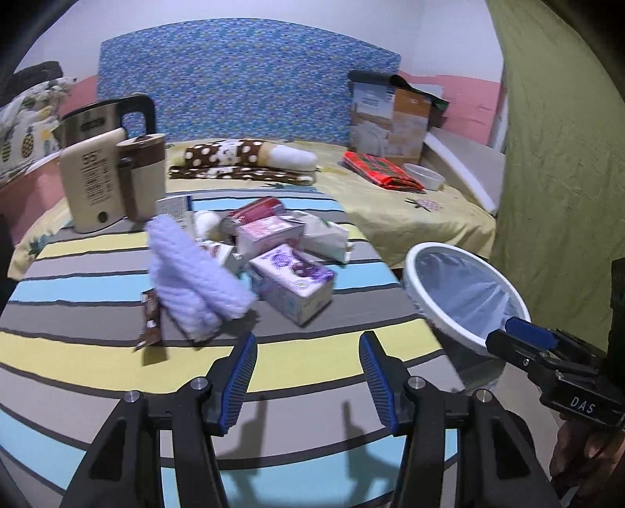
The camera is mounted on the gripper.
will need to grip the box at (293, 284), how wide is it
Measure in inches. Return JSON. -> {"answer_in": 2.2}
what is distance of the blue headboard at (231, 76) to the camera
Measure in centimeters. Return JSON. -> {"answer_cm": 94.9}
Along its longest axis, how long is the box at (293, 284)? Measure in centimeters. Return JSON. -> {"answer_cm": 7.9}
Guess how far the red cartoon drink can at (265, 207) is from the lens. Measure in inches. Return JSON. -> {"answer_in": 11.6}
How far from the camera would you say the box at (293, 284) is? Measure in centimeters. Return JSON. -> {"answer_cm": 20.5}
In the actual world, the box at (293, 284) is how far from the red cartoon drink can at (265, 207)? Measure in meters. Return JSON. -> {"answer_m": 0.136}
